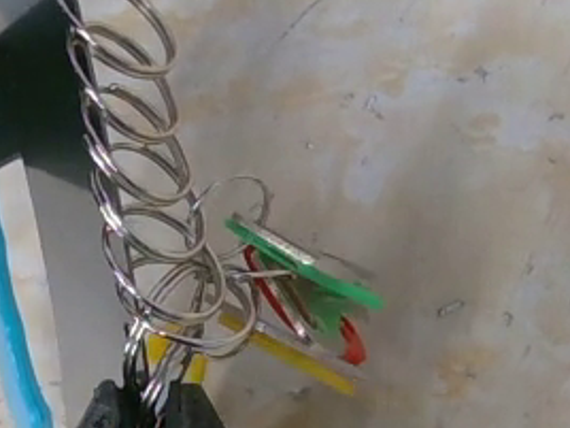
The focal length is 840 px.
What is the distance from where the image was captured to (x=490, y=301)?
0.640 feet

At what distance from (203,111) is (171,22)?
0.119 ft

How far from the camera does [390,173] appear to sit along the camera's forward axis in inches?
8.51

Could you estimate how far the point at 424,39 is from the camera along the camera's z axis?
0.731 ft

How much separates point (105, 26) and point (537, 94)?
0.461ft

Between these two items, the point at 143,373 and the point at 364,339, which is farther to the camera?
the point at 364,339

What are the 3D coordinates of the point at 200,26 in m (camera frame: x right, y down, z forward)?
(-0.026, -0.057, 0.261)

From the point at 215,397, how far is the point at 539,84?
0.365ft

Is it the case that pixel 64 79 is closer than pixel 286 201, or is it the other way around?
pixel 64 79

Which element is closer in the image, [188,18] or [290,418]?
[290,418]

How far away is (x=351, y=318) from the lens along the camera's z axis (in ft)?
0.687

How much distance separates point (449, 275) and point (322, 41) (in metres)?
0.077

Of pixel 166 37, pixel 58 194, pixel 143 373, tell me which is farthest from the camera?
pixel 166 37

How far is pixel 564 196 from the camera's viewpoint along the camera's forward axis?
194mm

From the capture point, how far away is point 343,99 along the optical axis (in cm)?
22.9

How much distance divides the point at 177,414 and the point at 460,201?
0.351 feet

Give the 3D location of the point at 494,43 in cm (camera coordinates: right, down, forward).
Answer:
(5.0, -4.1, 21.3)

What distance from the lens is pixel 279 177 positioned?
231mm

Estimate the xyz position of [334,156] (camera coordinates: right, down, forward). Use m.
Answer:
(0.013, -0.015, 0.225)

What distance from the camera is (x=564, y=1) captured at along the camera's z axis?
208 mm

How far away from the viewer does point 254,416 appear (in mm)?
214

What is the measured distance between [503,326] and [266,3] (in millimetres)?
118

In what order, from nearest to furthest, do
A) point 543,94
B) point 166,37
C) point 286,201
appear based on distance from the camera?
point 543,94
point 286,201
point 166,37
